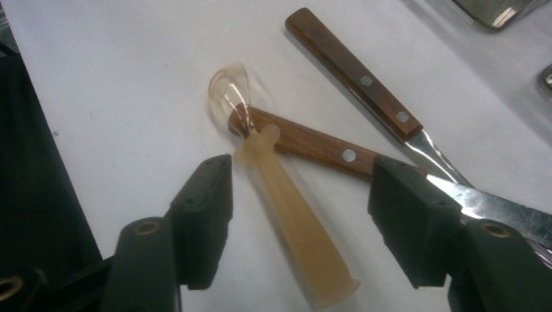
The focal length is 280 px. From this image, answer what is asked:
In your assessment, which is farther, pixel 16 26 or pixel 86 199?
pixel 16 26

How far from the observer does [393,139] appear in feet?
0.486

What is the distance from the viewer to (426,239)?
0.068 m

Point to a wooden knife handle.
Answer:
(306, 138)

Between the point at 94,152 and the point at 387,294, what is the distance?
6.29 inches

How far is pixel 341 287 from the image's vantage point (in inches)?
4.60

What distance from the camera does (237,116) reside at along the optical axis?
141 mm

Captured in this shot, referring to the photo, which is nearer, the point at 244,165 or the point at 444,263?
the point at 444,263

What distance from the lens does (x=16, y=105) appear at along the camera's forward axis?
159mm

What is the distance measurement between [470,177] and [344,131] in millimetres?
67

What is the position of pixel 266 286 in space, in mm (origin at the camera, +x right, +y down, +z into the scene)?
(-4, 58, 126)

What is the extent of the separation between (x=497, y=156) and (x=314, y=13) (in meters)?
0.132

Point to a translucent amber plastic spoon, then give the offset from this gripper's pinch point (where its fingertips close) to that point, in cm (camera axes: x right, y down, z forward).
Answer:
(287, 209), offset (-0.4, 1.8, 1.4)

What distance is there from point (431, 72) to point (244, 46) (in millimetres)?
111

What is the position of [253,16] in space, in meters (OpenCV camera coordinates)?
(-0.014, -0.089, 0.179)

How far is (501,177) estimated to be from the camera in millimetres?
141

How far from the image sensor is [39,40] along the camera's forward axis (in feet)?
0.573

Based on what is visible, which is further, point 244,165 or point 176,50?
point 176,50

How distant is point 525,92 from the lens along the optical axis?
157 millimetres
